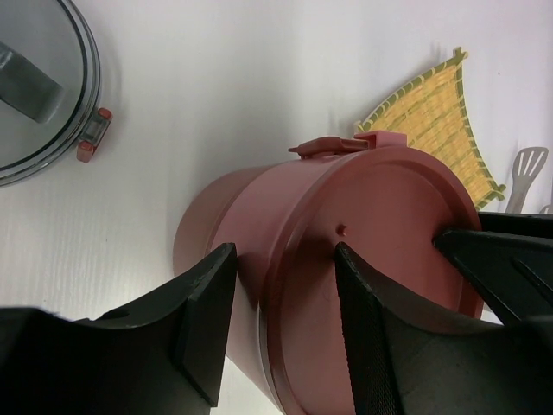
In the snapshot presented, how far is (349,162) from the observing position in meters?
0.141

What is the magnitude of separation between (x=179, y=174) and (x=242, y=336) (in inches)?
6.40

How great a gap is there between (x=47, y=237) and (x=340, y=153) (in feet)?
0.651

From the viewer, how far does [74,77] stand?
7.72 inches

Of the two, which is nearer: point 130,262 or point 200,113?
point 130,262

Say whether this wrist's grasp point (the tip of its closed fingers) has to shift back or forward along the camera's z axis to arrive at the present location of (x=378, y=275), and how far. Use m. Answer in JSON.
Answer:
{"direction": "back", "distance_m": 0.045}

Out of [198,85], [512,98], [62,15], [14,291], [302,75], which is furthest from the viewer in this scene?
[512,98]

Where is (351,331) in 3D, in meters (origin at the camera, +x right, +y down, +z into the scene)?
(0.023, 0.041, 0.112)

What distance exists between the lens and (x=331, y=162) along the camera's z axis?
15.4 centimetres

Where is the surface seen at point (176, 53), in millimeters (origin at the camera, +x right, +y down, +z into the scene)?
(-81, -121, 262)

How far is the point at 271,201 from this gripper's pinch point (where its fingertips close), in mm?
23

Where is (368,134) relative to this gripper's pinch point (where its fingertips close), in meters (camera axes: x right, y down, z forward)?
(0.043, -0.056, 0.021)

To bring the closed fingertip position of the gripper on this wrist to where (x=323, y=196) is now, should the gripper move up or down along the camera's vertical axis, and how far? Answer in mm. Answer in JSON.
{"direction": "up", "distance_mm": 24}

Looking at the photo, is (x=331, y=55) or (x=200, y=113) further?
(x=331, y=55)

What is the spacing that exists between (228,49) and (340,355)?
250 millimetres

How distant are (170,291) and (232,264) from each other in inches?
1.84

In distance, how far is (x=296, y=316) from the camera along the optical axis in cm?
13.7

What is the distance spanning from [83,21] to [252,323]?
0.203 meters

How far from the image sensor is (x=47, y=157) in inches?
7.60

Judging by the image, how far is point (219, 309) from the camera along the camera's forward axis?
0.374ft

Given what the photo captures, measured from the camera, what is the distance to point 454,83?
42.5 centimetres

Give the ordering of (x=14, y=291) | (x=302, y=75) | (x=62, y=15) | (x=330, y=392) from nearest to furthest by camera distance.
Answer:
(x=330, y=392), (x=62, y=15), (x=14, y=291), (x=302, y=75)

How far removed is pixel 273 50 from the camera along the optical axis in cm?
30.6

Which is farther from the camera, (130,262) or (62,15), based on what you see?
(130,262)

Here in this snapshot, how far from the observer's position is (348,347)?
11.6cm

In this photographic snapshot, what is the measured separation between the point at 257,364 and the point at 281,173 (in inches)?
3.47

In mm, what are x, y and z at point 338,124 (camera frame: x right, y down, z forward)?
(59, -86, 350)
